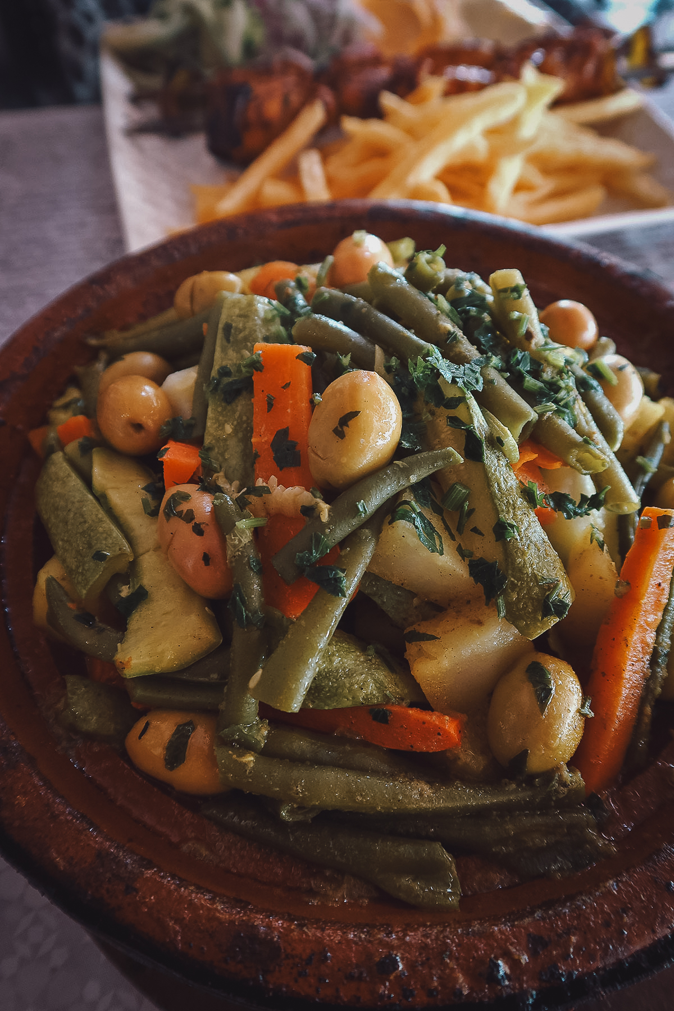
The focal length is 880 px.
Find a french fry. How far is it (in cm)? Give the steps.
Pixel: (451, 136)
Edges: (372, 197), (518, 84)
Apparent span = √((518 − 372)² + (197 − 84)²) = 185 px
Real span ≈ 6.9 cm
Depth = focal length × real span ÷ apparent span = 880 × 6.9 ÷ 185 = 32.8 cm
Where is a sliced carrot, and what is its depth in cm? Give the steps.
Pixel: (382, 726)
Edges: (261, 710), (459, 734)
Apparent span = √((459 − 261)² + (734 − 710)²) = 199 px
Real span ≈ 3.8 cm
Depth = focal length × real span ÷ apparent span = 880 × 3.8 ÷ 199 = 16.8 cm
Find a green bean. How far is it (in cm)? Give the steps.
Pixel: (388, 788)
Edges: (221, 775), (579, 800)
Apparent span = √((579 − 221)² + (800 − 775)²) = 359 px
Real span ≈ 6.7 cm
Depth = focal length × real span ÷ apparent span = 880 × 6.7 ÷ 359 = 16.4 cm
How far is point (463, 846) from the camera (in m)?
0.16
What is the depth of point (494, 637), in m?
0.17
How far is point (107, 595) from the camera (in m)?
0.19
